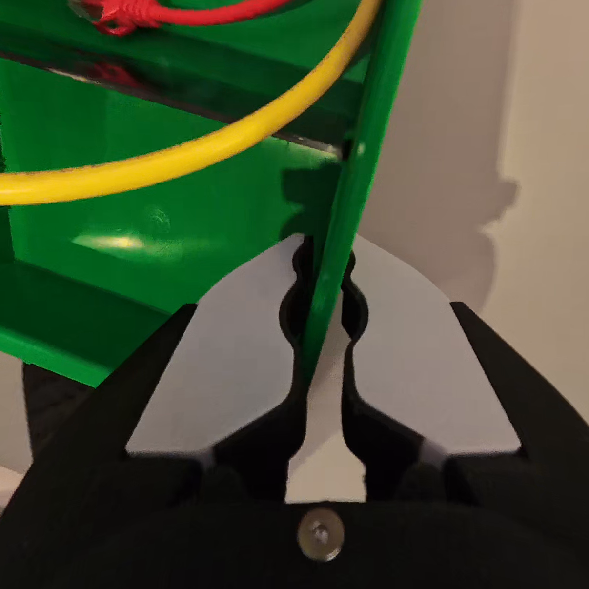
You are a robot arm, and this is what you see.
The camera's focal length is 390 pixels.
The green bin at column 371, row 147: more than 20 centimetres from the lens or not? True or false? False
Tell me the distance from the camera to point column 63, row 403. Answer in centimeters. The distance from the camera to point column 63, row 403 comes out to 27.6 centimetres.
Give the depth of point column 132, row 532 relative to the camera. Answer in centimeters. The distance from the camera to point column 132, row 532 comes out to 5.6 centimetres.
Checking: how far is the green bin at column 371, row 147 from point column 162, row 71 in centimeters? A straight line from the green bin at column 371, row 147 to point column 162, row 71 would be 10.8 centimetres long.
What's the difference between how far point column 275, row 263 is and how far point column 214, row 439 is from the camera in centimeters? The front-to-back separation from point column 214, row 439 back to point column 275, row 263 is 4.2 centimetres.
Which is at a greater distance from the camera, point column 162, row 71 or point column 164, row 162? Of point column 162, row 71 and point column 164, row 162, the more distant from the viewpoint is point column 162, row 71.
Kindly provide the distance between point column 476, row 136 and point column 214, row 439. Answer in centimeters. Point column 476, row 136 and point column 214, row 439 sit about 14.7 centimetres from each other.
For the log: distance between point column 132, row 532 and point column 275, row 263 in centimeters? A straight line from point column 132, row 532 to point column 275, row 263 would be 7.0 centimetres long.
